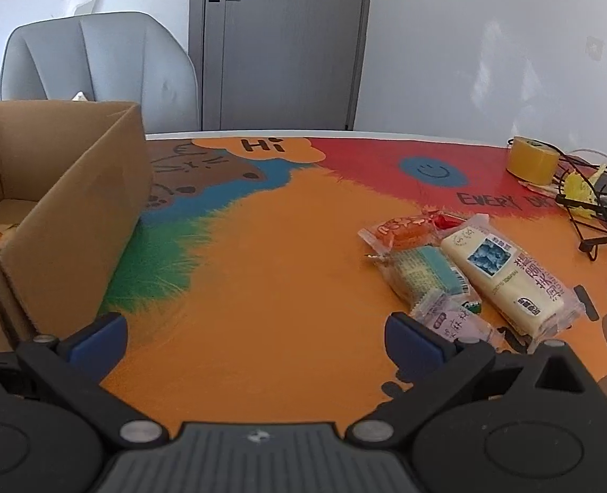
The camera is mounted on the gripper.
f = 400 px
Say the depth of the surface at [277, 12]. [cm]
163 cm
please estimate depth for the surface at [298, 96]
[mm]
1911 mm
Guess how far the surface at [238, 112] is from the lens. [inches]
74 in
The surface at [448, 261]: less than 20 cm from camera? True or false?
False
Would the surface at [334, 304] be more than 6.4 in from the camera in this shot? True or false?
True
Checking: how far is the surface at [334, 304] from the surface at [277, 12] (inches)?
70 in
